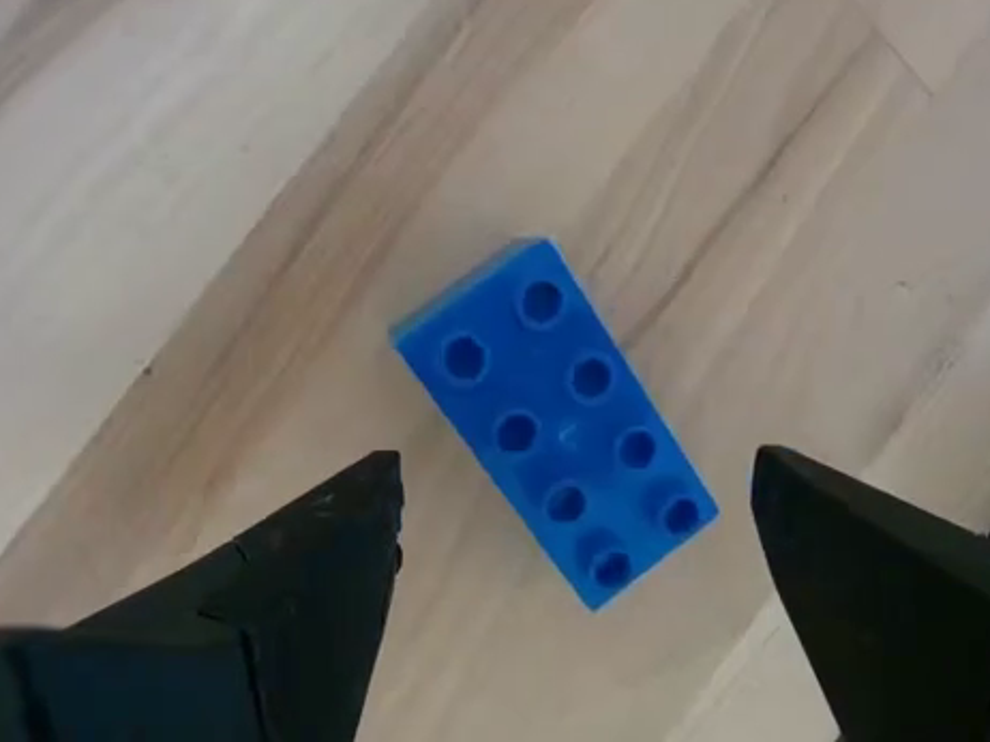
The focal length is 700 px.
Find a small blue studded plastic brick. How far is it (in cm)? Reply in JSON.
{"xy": [508, 348], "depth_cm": 11.9}
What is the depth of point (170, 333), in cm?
12.4
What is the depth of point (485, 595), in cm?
14.9
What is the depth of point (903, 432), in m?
0.166
